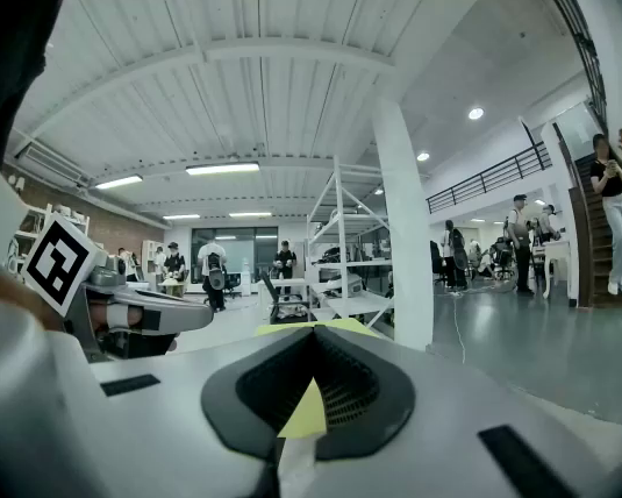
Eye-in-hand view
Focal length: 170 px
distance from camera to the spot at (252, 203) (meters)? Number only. 4.815
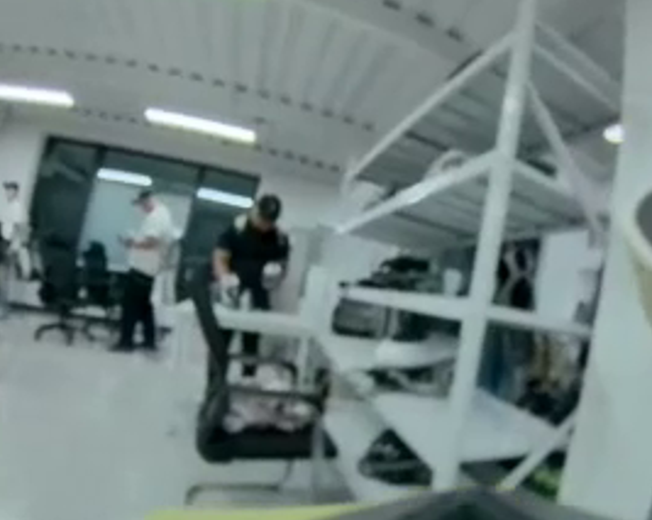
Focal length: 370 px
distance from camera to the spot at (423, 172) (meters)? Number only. 2.284
